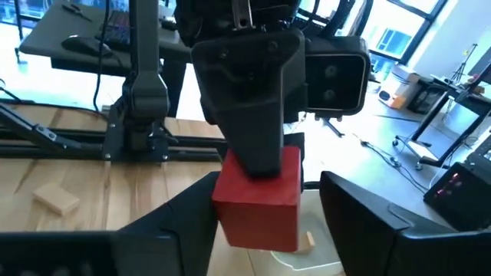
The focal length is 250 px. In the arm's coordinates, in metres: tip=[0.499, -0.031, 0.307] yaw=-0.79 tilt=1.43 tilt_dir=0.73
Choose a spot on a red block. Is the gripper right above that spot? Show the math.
Red block: at (257, 197)
Where the gripper would land: (274, 181)
Offset right in the image ≈ -0.009 m
Offset up in the image ≈ -0.016 m
Image right, in the arm's axes = (cos(yaw), sin(yaw)) = (cos(-0.79), sin(-0.79)) = (0.704, -0.710)
Image up, in the arm's axes = (-sin(yaw), cos(yaw)) = (0.710, 0.704)
Move = offset right × image right + offset up × image up = -0.009 × (0.704, -0.710) + (-0.016) × (0.710, 0.704) = (-0.018, -0.005) m
New position = tip + move = (0.499, -0.031) + (-0.018, -0.005) = (0.481, -0.036) m
Distance to move = √((-0.018)² + (-0.005)²) = 0.019 m
Lined up (within 0.02 m)? 0.019 < 0.02, so yes
